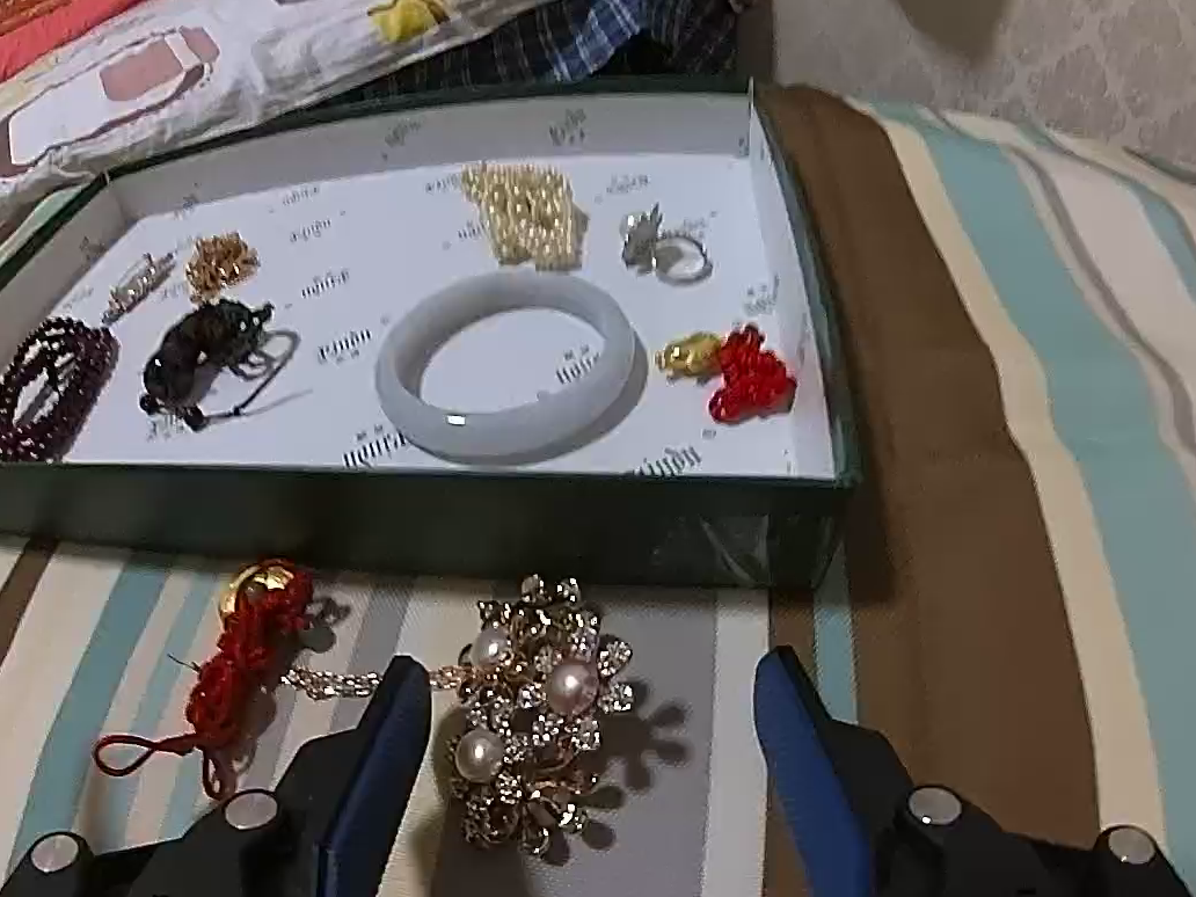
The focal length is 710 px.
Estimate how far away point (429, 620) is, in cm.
14.4
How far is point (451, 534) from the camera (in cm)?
13.4
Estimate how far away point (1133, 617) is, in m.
0.123
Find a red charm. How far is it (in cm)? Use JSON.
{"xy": [240, 676], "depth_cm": 12.9}
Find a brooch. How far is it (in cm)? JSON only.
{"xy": [541, 710], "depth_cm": 11.8}
